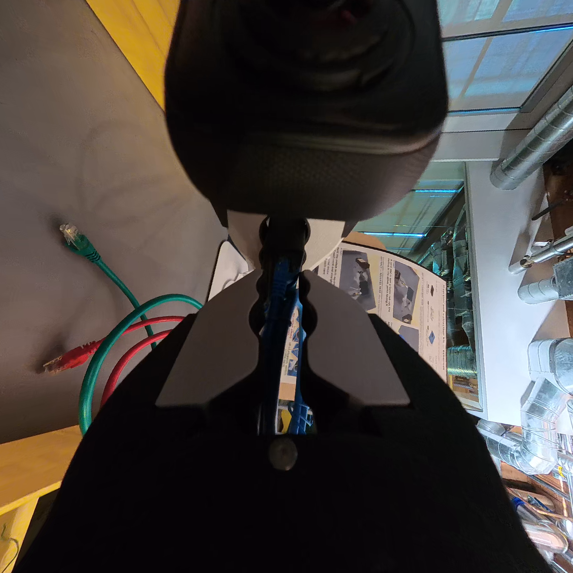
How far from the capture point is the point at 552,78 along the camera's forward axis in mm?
2323

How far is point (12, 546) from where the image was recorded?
19.2cm

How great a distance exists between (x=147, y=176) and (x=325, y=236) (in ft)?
0.877

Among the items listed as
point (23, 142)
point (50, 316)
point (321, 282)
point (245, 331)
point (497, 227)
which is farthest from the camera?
point (497, 227)

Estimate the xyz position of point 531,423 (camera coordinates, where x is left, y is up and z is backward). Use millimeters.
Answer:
(-2049, -1152, -2014)

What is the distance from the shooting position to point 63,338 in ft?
0.734

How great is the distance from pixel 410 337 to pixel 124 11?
1.964ft

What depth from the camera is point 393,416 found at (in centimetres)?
6.1

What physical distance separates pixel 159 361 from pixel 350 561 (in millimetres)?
66

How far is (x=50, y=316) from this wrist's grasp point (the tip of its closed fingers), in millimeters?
221

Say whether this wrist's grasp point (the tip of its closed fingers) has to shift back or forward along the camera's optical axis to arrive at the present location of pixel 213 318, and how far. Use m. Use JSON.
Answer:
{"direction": "back", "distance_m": 0.052}

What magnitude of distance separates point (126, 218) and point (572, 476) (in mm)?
3230

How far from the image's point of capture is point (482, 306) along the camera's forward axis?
2497mm

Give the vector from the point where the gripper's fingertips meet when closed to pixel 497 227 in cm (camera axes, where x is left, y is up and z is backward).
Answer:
(-236.5, 65.6, -254.6)

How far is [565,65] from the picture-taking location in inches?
87.44

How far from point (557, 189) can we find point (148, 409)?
4196 mm

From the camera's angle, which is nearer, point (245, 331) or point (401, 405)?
point (401, 405)

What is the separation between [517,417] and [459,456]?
3.177 meters

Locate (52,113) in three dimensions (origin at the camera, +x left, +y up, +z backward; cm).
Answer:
(19.5, 14.5, -20.1)

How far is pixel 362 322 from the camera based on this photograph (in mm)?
91

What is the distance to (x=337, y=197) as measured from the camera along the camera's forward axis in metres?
0.044

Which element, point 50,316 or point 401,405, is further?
point 50,316

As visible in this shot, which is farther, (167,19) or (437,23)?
(167,19)

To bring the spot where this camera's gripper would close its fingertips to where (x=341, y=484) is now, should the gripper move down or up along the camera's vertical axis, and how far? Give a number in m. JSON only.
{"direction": "down", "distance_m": 0.044}

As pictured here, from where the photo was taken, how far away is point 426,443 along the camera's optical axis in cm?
5.5

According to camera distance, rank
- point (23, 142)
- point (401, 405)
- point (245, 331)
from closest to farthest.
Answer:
1. point (401, 405)
2. point (245, 331)
3. point (23, 142)

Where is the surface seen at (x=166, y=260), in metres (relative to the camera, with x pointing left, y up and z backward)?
(0.173, 0.037, -0.347)
